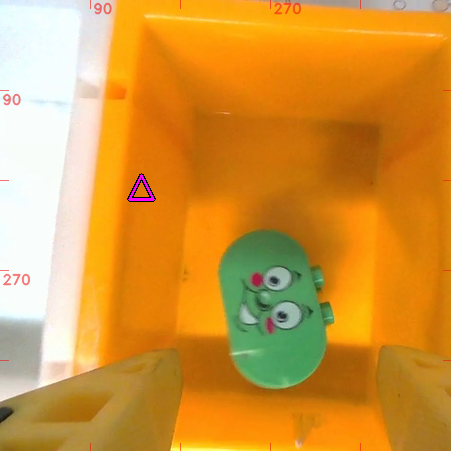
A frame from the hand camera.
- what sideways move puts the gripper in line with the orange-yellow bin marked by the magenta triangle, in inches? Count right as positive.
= -1.9
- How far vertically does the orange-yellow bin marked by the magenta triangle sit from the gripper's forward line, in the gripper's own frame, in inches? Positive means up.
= 1.1
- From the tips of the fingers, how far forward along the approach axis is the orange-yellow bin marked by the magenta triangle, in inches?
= 2.1
